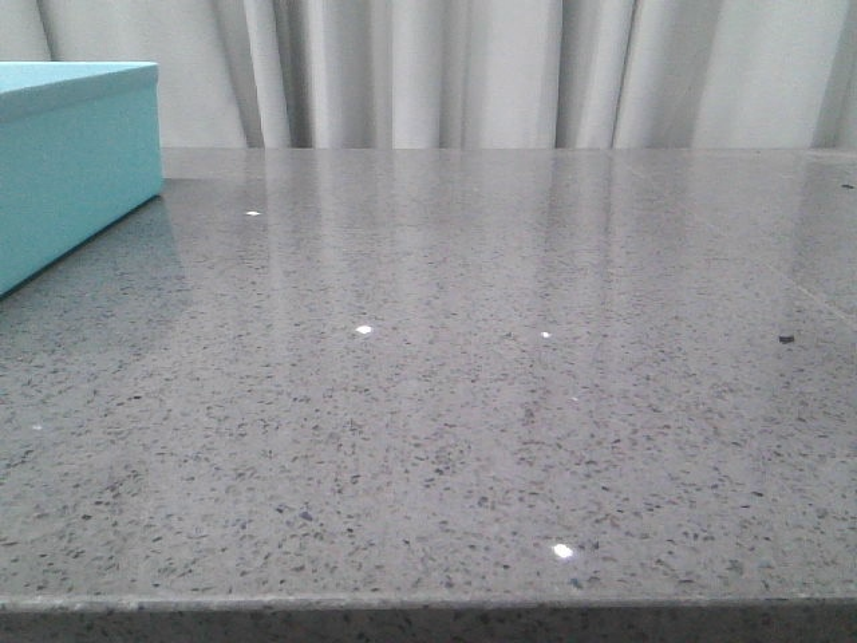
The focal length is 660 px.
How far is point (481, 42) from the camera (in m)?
0.749
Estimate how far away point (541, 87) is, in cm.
72.2
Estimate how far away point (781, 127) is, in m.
0.757
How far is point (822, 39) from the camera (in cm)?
71.9
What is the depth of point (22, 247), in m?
0.355
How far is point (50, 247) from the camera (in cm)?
38.2
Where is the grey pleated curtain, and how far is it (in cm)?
(236, 74), 78.8 cm
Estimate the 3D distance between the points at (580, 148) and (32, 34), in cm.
60.5
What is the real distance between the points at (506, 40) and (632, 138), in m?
0.180
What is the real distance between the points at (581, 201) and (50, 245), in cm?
56.8
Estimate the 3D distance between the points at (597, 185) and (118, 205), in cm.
51.7
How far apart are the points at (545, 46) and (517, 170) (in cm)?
13.4
